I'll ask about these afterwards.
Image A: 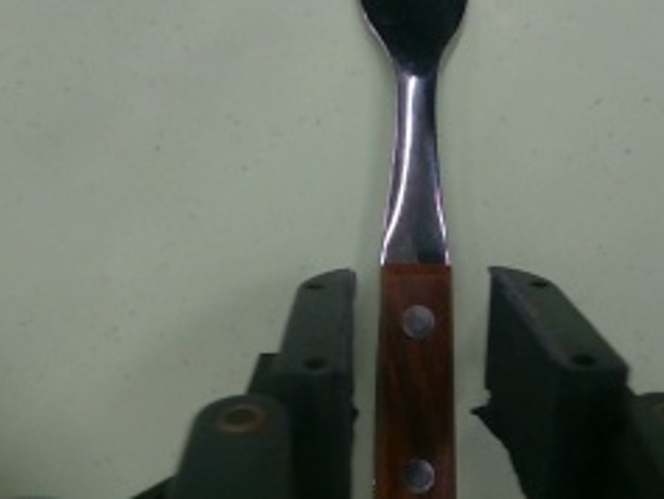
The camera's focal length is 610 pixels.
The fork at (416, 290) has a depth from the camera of 10 cm.
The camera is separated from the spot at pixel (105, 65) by 14 cm.
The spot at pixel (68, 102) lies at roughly 13 cm from the camera.
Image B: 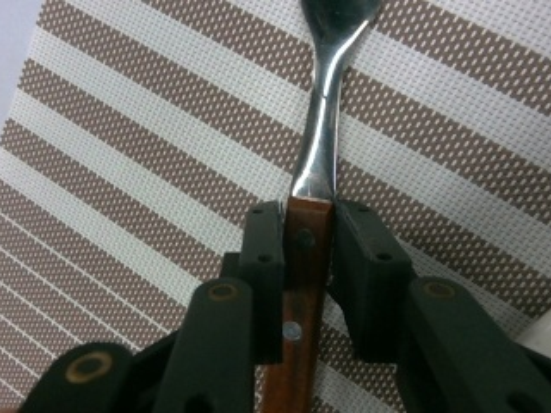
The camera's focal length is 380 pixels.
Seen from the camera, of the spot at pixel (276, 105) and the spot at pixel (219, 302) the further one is the spot at pixel (276, 105).
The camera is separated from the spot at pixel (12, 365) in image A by 13 cm.
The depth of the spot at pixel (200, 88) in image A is 13 cm.
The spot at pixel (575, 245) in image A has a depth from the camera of 13 cm.
